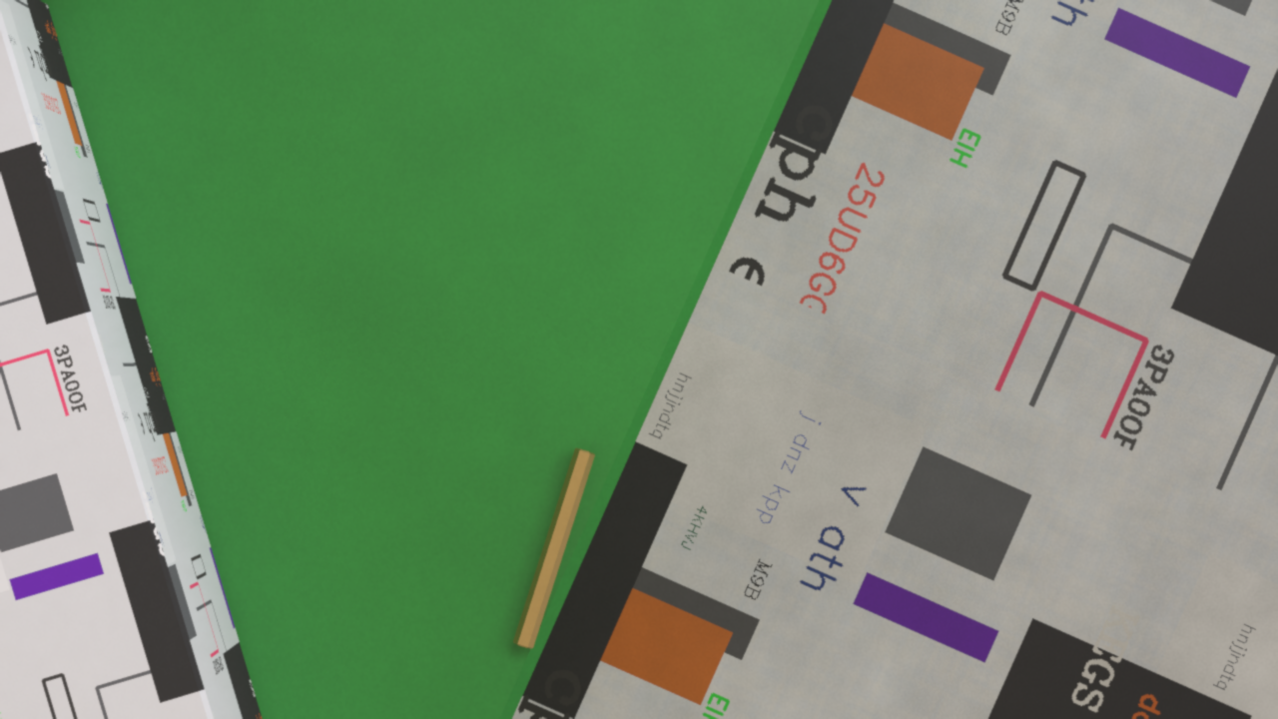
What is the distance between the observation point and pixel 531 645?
23.99 inches

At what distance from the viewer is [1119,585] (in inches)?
52.37

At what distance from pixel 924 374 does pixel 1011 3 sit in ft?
0.47

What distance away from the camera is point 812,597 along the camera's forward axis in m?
1.33

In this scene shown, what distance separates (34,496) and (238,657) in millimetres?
63

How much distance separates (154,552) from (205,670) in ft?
0.07

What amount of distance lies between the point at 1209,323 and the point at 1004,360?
78 millimetres

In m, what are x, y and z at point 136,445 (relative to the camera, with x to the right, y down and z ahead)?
(-0.079, 0.014, 0.560)

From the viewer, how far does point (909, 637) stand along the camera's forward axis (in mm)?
1330

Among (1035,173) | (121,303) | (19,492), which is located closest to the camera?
(19,492)

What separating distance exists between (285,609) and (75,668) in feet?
0.21

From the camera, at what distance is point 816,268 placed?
1330mm

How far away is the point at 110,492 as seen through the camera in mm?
554

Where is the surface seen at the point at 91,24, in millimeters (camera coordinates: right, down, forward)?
(-94, -58, 611)

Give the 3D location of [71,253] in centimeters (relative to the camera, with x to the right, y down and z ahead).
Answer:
(-8.9, -1.7, 55.5)

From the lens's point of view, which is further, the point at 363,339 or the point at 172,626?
the point at 363,339

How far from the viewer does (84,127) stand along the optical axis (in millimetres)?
610

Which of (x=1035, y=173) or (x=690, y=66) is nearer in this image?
(x=690, y=66)

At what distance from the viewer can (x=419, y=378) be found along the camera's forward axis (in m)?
0.61

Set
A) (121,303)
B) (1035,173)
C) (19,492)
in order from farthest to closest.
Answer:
(1035,173)
(121,303)
(19,492)

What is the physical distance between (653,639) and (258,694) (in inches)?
28.49

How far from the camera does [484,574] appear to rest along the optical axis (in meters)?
0.61
